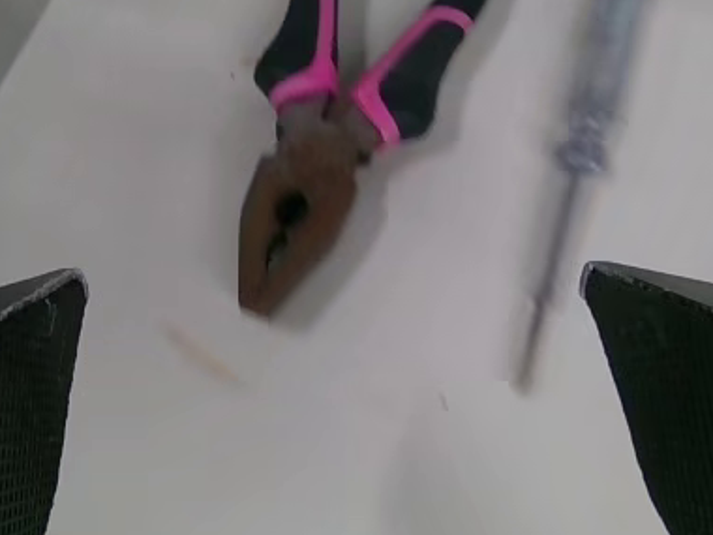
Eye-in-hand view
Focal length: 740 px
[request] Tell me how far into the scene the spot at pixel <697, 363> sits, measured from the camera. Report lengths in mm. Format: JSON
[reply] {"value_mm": 81}
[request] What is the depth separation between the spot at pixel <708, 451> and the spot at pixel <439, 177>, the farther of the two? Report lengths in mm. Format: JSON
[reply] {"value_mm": 118}
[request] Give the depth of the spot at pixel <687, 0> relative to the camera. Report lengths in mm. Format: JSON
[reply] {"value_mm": 218}
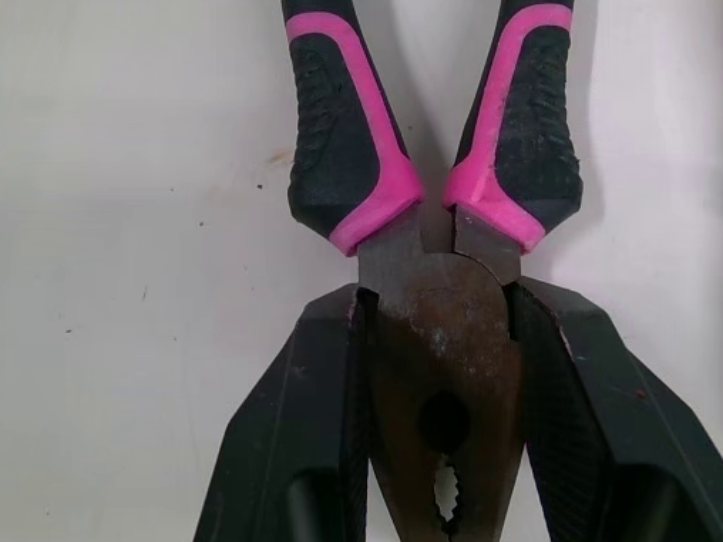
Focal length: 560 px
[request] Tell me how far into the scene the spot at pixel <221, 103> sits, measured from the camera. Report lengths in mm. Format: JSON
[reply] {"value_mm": 112}
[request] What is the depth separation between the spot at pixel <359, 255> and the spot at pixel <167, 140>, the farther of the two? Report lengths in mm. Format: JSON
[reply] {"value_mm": 20}
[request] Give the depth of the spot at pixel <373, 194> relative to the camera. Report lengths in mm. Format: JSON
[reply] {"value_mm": 89}
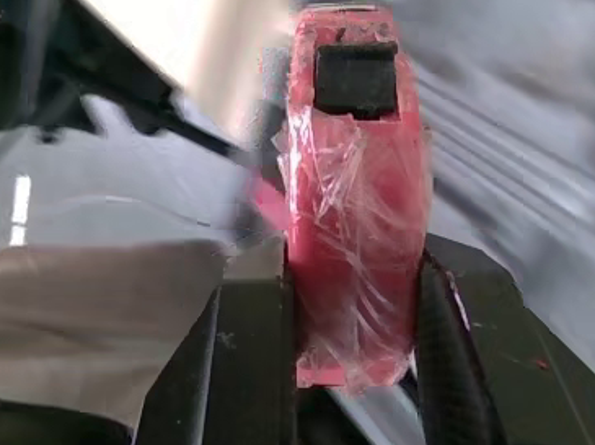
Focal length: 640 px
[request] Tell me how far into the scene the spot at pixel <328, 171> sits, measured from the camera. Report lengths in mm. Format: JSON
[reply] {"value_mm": 81}
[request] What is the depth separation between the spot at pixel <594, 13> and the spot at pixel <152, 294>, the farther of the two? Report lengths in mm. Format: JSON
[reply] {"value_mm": 714}
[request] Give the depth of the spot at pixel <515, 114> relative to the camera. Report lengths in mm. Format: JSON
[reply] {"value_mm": 204}
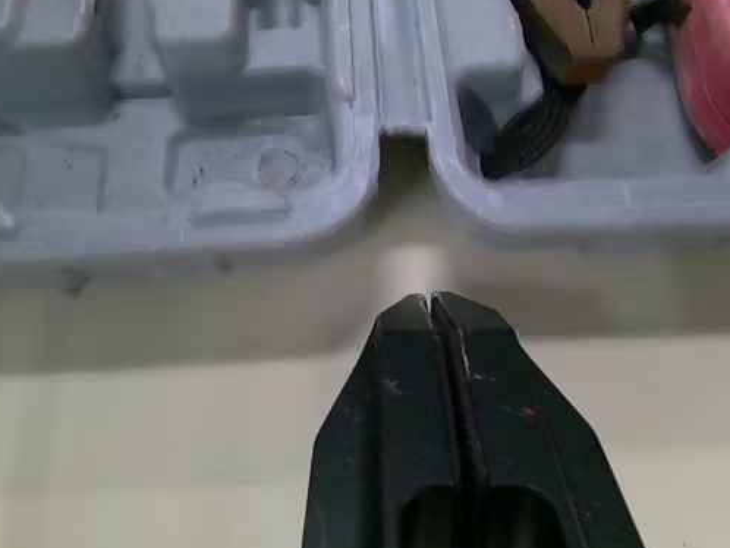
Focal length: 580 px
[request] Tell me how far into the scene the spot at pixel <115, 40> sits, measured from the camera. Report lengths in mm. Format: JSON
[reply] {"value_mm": 112}
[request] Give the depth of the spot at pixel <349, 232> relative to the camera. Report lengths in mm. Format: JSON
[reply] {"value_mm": 94}
